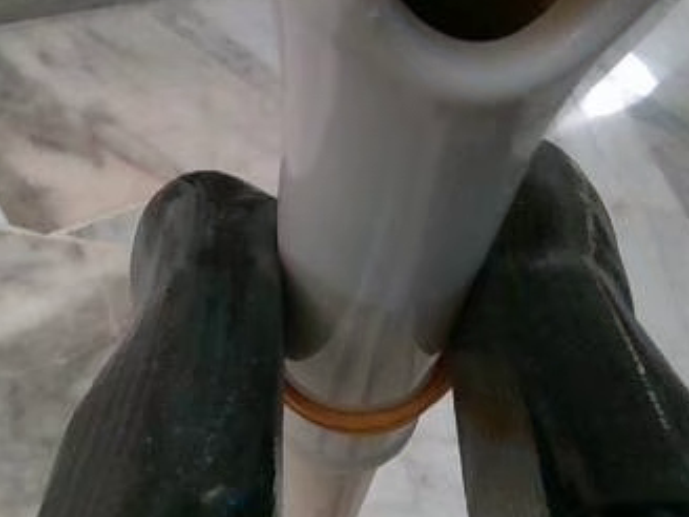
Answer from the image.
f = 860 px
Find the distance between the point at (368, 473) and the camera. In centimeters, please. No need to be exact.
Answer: 12 cm
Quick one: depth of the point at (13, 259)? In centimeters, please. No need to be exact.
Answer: 86 cm
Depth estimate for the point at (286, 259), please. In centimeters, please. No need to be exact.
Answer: 8 cm
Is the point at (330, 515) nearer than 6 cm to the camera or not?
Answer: no
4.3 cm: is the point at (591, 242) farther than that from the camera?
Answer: yes
